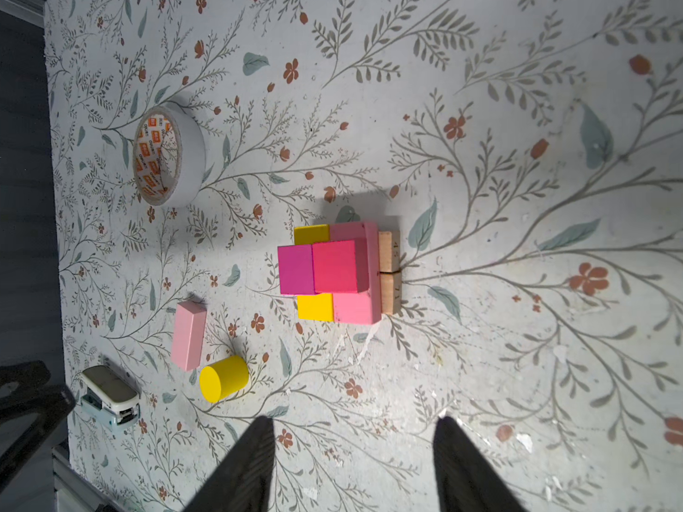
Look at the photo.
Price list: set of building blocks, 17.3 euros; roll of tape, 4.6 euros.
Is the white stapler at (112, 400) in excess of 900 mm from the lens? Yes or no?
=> no
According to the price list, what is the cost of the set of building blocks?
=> 17.3 euros
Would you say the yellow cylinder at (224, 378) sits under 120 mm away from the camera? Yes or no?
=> no
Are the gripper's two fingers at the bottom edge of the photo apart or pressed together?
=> Apart
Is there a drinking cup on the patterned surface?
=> No, there is no drinking cup on the patterned surface.
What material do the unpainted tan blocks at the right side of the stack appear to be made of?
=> They appear to be made of wood.
